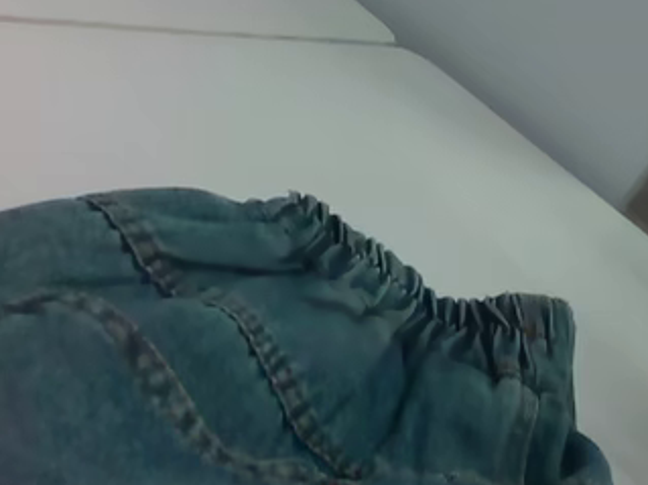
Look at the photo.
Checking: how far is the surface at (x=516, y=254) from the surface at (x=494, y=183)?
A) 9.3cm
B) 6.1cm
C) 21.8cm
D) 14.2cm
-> A) 9.3cm
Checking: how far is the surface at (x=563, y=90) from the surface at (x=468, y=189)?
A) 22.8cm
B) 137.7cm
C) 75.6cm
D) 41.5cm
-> A) 22.8cm
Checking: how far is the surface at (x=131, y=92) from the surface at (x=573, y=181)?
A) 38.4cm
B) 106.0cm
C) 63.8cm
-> A) 38.4cm
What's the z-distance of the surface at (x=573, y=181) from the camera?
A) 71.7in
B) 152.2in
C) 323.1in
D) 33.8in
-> D) 33.8in
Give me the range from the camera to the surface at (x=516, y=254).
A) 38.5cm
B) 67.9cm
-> B) 67.9cm
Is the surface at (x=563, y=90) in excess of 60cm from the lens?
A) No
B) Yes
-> B) Yes
